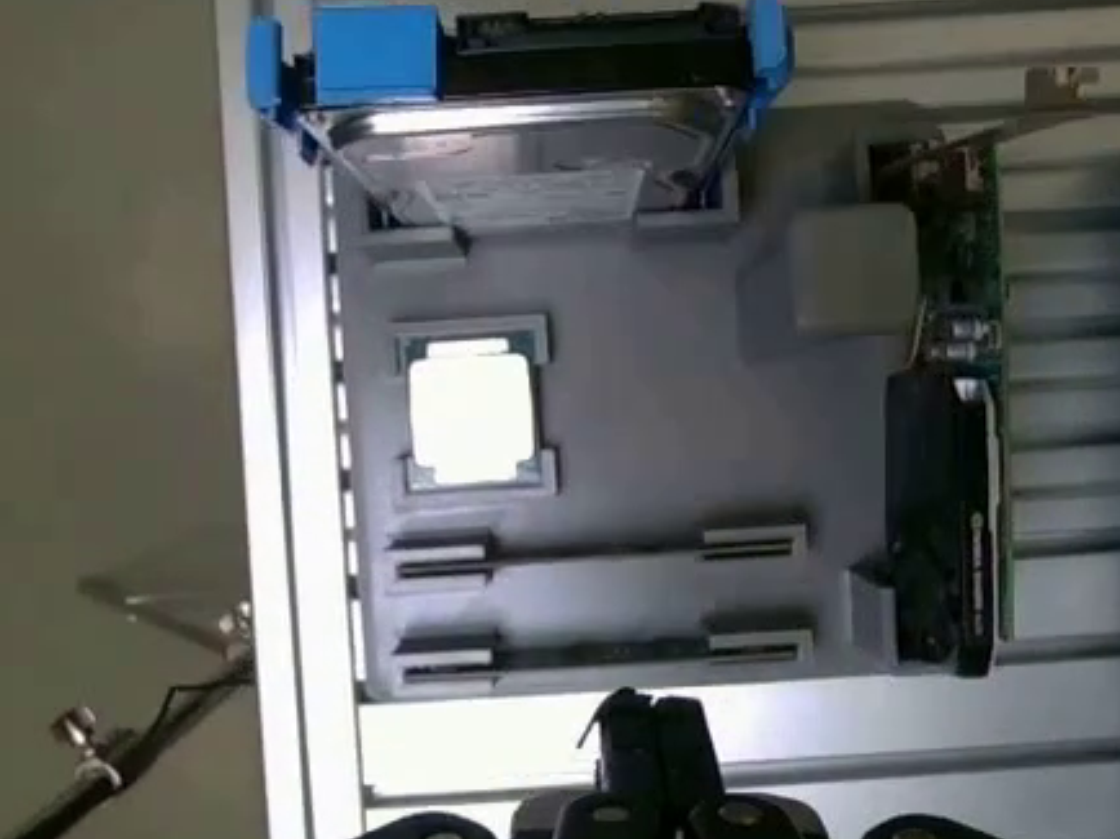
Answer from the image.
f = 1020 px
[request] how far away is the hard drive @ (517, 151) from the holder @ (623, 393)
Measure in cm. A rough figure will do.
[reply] Approx. 14 cm
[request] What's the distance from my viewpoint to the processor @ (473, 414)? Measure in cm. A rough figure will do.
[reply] Approx. 35 cm
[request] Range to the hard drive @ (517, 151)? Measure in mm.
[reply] Approx. 242 mm
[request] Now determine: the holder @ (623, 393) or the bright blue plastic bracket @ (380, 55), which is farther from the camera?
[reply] The holder
